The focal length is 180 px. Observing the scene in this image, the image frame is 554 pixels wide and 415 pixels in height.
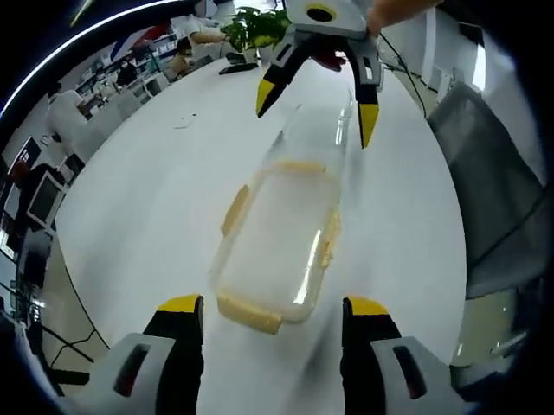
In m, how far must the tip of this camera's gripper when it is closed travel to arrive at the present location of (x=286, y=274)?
0.052

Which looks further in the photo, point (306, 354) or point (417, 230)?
point (417, 230)

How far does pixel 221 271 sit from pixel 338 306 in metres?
0.125

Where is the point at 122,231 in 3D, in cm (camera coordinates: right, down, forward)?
(-25.7, 2.9, 23.0)

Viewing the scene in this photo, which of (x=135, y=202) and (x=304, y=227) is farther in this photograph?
(x=135, y=202)

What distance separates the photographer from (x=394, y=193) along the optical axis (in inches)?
8.04

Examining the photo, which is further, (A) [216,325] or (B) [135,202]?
(B) [135,202]

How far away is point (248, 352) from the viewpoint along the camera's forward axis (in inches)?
5.36

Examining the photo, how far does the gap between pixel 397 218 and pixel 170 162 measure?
1.231 ft

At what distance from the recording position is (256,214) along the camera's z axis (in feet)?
0.697

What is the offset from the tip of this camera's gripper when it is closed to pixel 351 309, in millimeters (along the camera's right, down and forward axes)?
(45, 2, -39)

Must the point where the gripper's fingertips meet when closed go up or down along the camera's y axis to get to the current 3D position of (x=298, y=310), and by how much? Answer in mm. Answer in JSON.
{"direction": "down", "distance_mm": 40}

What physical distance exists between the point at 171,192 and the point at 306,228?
0.210 m

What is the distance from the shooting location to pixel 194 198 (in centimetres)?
24.0

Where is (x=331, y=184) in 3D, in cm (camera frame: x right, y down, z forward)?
(7.3, -3.7, 22.2)

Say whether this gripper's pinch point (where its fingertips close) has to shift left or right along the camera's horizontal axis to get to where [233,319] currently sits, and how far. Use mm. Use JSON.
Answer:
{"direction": "left", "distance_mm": 37}

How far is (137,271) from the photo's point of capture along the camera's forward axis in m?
0.191

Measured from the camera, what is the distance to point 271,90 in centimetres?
17.3

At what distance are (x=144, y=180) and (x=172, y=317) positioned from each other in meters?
0.315

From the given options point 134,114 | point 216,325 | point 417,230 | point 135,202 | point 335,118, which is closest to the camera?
point 216,325

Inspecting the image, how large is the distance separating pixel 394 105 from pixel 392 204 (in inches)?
13.59

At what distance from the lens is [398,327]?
0.126 metres

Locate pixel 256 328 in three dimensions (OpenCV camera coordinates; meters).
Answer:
(-0.016, 0.106, 0.145)

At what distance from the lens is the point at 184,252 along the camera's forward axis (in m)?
0.199

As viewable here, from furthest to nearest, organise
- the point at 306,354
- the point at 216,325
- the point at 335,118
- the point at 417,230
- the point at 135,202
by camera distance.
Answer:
the point at 335,118 → the point at 135,202 → the point at 417,230 → the point at 216,325 → the point at 306,354

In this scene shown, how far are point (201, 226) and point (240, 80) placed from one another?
559mm

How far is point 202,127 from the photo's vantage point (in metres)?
0.346
